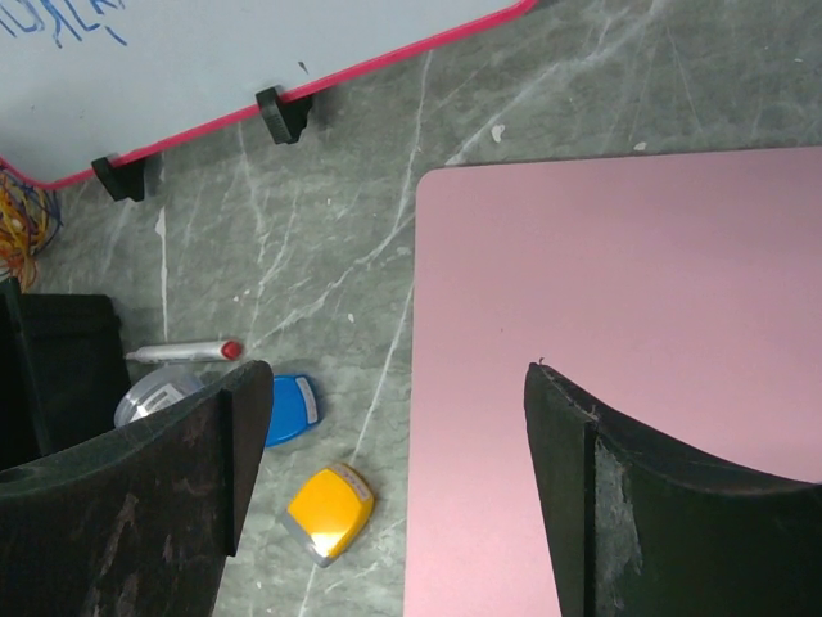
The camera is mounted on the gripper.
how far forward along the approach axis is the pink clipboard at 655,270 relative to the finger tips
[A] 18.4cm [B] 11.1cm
[B]
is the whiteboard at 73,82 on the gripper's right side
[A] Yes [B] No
[B]
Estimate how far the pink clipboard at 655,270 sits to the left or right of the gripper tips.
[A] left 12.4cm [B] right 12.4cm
[B]
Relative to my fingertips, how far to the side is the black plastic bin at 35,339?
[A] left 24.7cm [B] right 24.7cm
[A]
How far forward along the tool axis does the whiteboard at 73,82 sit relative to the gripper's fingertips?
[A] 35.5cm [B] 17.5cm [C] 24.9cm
[C]
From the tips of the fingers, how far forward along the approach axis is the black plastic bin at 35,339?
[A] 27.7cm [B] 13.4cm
[B]
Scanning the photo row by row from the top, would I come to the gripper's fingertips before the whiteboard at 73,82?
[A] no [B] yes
[A]
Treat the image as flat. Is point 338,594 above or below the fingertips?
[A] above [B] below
[B]
